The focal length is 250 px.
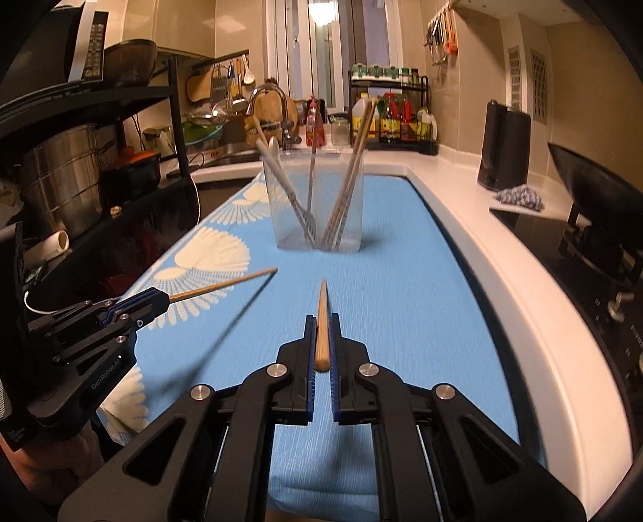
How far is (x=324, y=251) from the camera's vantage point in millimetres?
398

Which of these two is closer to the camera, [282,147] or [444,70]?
[444,70]

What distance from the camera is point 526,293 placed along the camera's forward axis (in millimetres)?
202

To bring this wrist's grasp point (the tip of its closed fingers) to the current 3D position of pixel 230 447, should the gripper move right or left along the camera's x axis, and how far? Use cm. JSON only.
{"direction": "left", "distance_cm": 2.4}

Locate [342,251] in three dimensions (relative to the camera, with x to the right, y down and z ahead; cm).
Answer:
(3.3, -1.7, 39.3)

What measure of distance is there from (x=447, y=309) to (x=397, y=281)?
0.081 m

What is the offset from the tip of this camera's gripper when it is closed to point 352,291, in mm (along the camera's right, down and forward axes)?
(38, 0, 182)

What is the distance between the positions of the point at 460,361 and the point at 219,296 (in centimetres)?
30.4

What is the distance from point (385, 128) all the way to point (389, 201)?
2.239 ft

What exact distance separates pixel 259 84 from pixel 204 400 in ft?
4.950

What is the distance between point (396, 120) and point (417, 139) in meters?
0.148

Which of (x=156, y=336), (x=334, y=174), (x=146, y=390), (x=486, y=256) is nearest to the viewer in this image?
(x=146, y=390)

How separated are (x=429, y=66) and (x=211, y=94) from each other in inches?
48.44

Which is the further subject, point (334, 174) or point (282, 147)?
point (282, 147)

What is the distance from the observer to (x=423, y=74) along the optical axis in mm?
948

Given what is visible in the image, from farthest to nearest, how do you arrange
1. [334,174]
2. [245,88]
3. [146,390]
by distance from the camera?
[245,88] → [334,174] → [146,390]

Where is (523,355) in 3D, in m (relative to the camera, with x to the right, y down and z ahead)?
(0.196, 0.089, 0.165)

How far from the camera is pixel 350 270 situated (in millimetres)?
352

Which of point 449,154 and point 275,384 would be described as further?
point 449,154

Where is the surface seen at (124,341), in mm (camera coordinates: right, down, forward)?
(-113, 46, 103)

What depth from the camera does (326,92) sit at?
119.4 cm

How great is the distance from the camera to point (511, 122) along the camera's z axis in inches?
15.86

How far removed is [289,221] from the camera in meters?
0.384

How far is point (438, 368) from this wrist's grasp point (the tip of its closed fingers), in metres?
0.152

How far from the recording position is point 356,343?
9.8 centimetres

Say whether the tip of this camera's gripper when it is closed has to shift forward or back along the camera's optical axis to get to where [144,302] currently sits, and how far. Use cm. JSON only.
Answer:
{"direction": "forward", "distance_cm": 2.0}

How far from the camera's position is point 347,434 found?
0.530 ft
